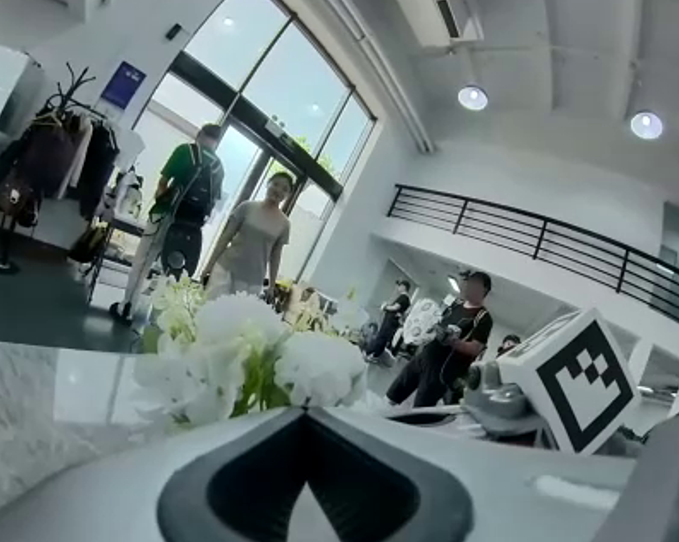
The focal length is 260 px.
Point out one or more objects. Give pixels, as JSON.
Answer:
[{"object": "flowers", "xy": [236, 353]}]

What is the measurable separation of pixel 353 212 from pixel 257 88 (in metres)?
2.663

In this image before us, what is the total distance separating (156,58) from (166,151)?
3.455ft

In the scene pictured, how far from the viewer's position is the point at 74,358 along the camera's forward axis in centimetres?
28.2

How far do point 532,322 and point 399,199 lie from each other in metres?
3.734

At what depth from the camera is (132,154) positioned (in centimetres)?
193.2

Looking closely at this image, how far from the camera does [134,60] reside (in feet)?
5.528

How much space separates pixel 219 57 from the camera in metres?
2.476

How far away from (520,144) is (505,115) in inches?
29.73

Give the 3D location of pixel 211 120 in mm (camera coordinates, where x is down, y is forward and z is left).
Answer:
(-1924, 2747, 1555)

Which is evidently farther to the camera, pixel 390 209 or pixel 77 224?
pixel 390 209

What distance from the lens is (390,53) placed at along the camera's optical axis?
3.767 m

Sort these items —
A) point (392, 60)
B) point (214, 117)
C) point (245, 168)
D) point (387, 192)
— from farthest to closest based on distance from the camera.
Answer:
point (387, 192)
point (392, 60)
point (245, 168)
point (214, 117)

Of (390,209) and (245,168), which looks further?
(390,209)

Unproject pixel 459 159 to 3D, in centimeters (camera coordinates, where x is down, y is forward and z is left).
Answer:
(-222.6, 488.3, -244.2)

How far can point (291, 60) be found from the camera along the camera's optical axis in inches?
126.16

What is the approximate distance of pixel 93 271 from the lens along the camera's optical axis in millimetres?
1863

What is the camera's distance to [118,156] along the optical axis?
1829 millimetres
